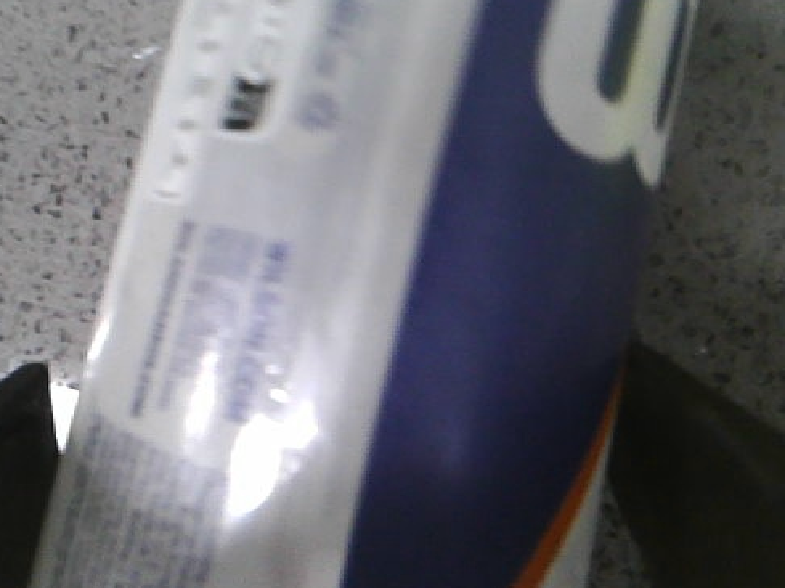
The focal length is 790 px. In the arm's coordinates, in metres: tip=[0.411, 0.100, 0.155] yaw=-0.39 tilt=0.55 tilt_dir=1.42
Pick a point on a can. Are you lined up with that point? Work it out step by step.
Can: pixel (349, 391)
Where the gripper would land: (338, 412)
Error right in the picture ~ 0.006 m
Error up in the picture ~ 0.006 m
Picture right, in the arm's axes = (cos(yaw), sin(yaw)) = (cos(-0.39), sin(-0.39)) = (0.925, -0.380)
Picture up, in the arm's axes = (-sin(yaw), cos(yaw)) = (0.380, 0.925)
Move = error right * picture right + error up * picture up = 0.006 * (0.925, -0.380) + 0.006 * (0.380, 0.925) = (0.008, 0.003) m
Target = tip + move = (0.411, 0.100) + (0.008, 0.003) = (0.419, 0.103) m
Length of the move = sqrt(0.008**2 + 0.003**2) = 0.009 m
Lined up (within 0.02 m)? 0.009 < 0.02, so yes
